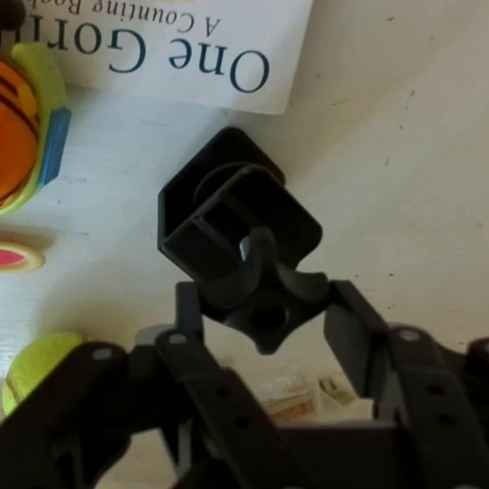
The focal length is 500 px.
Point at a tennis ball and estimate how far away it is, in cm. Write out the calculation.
Pixel: (39, 358)
Edges: (2, 395), (67, 332)
Apparent span = sqrt((67 - 2)**2 + (395 - 332)**2) = 91 px
Real span ~ 4.6 cm
Distance from the camera = focal length * real span / apparent span = 500 * 4.6 / 91 = 25.3 cm
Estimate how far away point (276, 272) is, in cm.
15.1
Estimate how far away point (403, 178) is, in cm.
26.0
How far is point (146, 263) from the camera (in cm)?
27.6
